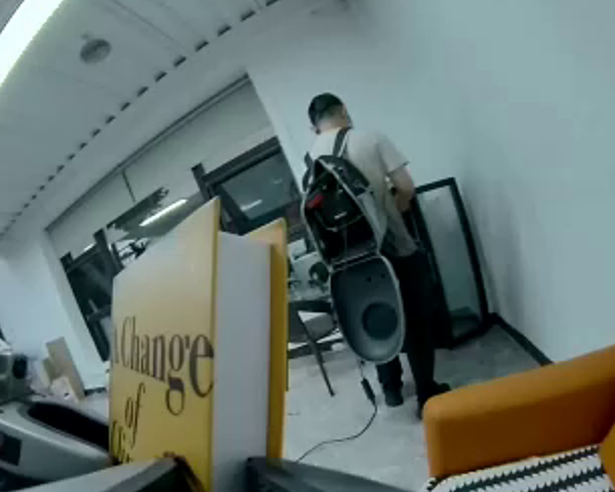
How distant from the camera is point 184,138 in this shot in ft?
8.096

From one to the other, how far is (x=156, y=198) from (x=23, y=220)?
6.384 feet

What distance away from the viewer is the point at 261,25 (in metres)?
2.102

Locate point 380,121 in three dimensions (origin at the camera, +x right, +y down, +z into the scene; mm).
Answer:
(477, -786, 1985)

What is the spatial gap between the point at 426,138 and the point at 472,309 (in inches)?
41.89

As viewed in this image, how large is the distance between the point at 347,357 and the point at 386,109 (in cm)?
166.0

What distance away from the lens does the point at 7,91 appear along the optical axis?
4.267 feet

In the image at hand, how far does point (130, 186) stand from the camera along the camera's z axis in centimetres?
261.5

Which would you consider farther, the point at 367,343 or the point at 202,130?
the point at 202,130

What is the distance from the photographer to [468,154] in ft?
5.237

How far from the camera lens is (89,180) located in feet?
8.145

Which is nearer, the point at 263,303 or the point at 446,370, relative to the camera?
the point at 263,303

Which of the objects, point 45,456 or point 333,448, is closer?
point 45,456

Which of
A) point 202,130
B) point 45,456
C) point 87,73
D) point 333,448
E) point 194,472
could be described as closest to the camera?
point 194,472

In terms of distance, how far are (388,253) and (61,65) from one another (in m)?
2.229

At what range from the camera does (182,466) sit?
0.083 m

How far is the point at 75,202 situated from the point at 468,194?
3454mm

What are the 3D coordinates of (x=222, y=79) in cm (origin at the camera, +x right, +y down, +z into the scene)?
(-58.6, -130.4, 221.3)

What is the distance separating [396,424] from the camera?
4.120 feet

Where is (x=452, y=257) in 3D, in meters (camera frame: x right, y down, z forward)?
(0.876, 0.049, 1.868)

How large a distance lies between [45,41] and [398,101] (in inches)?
84.25

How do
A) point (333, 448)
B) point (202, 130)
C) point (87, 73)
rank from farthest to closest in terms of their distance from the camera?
point (202, 130)
point (87, 73)
point (333, 448)

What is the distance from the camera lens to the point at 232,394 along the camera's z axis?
0.295 ft
